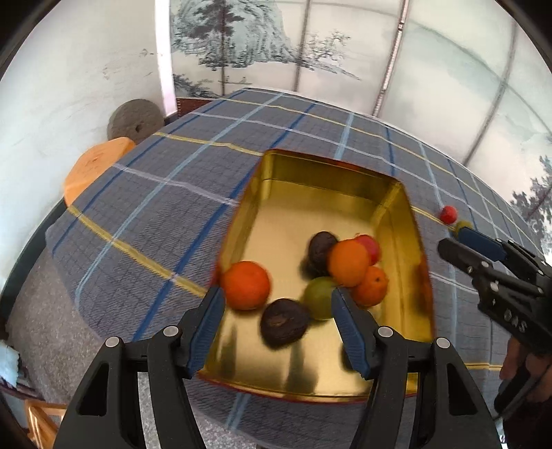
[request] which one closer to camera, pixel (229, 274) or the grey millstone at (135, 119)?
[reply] pixel (229, 274)
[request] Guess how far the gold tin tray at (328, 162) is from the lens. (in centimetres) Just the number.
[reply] 23.4
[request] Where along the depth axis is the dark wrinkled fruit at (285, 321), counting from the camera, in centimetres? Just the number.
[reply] 14.4
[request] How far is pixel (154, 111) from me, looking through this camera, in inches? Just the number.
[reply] 45.8
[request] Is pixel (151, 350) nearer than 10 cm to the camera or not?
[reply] Yes
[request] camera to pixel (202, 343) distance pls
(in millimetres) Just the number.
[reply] 75
